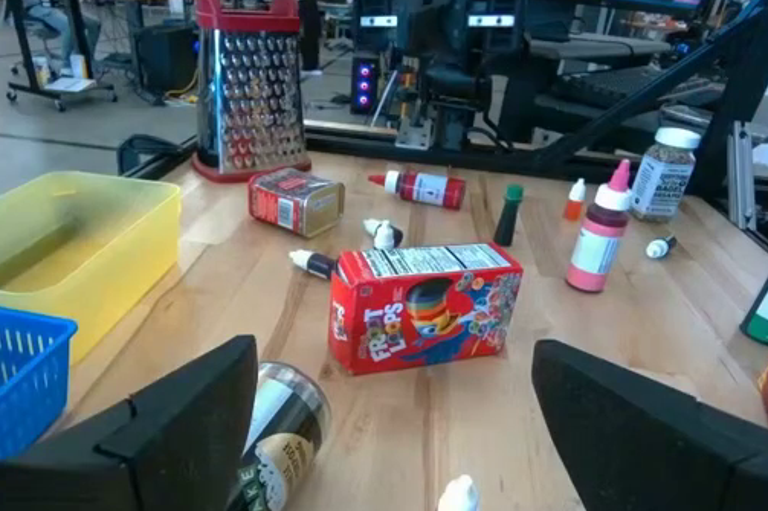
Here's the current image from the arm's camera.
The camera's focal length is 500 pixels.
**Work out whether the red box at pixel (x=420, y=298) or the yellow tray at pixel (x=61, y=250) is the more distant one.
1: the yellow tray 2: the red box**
1

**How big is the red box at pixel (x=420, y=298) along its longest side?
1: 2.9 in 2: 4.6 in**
2

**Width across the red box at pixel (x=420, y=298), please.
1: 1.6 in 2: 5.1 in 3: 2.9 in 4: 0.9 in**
3

